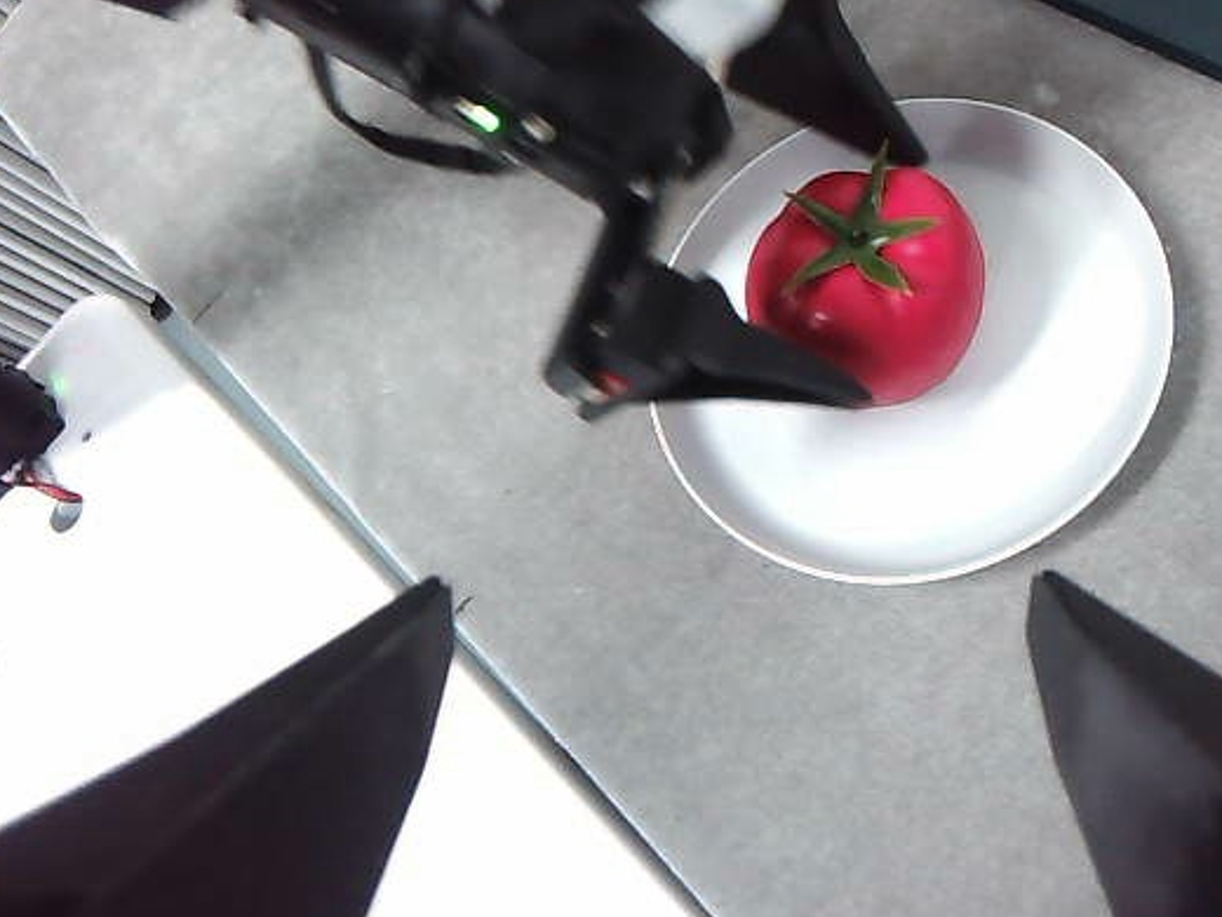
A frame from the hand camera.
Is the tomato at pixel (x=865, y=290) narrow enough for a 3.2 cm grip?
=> no
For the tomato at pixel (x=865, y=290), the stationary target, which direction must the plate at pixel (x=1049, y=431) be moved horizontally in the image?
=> left
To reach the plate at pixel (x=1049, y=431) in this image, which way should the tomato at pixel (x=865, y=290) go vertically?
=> down
